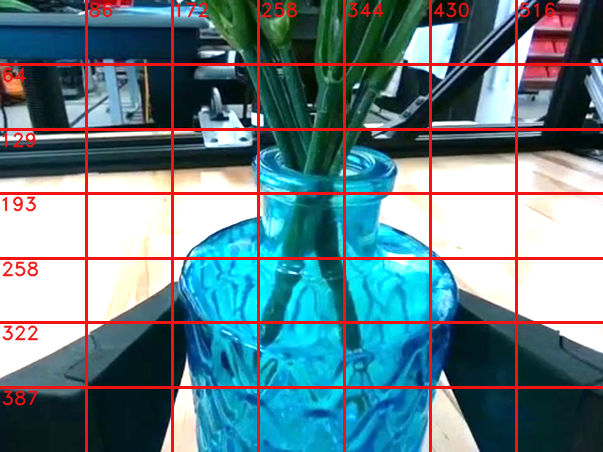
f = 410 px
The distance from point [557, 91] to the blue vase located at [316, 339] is 559 mm.
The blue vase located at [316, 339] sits 75 mm from the camera.
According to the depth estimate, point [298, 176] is 76 mm from the camera.
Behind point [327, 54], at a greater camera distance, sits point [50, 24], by 554 mm.
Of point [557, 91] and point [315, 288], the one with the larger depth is point [557, 91].
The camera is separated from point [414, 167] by 441 mm.
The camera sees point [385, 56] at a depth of 70 mm.
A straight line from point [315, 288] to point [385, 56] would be 44 mm long.
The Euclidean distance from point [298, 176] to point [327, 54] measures 22 mm.
